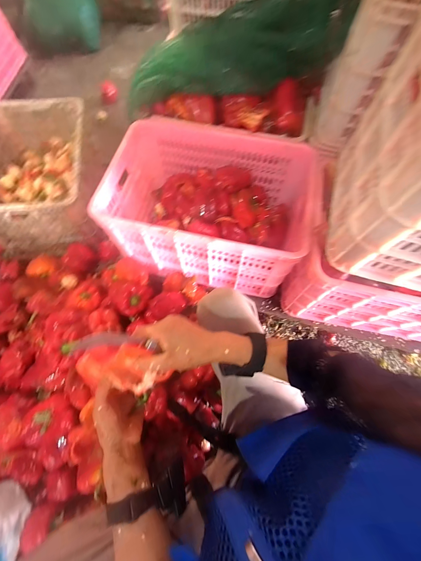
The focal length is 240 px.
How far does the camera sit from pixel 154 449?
23.01 inches

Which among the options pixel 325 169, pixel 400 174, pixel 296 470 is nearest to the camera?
pixel 296 470

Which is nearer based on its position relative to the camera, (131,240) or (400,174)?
(400,174)

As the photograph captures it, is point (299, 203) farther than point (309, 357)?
Yes

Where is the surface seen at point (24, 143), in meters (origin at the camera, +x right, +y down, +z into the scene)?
(-0.801, -0.589, 1.031)

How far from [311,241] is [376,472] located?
41.8 cm

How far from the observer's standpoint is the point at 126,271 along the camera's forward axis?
673 millimetres

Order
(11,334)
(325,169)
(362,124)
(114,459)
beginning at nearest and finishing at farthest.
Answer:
1. (114,459)
2. (362,124)
3. (325,169)
4. (11,334)

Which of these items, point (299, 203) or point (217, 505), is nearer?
point (217, 505)

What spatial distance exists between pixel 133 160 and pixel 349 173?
0.57m

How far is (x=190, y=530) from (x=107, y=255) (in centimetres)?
82.1

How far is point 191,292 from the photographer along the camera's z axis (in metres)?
0.71

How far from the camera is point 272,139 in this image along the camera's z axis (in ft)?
2.12

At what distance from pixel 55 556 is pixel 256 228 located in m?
0.77

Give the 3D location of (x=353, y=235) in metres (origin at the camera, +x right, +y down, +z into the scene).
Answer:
(0.242, -0.077, 0.406)

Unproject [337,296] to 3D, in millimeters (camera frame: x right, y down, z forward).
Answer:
(296, 38, 561)

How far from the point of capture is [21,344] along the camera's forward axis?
2.591 ft

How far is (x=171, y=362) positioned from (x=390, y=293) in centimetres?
45.4

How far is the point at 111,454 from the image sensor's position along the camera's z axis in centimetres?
33.6

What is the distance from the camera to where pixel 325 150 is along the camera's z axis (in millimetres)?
620

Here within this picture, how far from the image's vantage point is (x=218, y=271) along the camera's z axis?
0.69m

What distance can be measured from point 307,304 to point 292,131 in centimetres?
46.1

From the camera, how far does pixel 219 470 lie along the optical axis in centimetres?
42.5
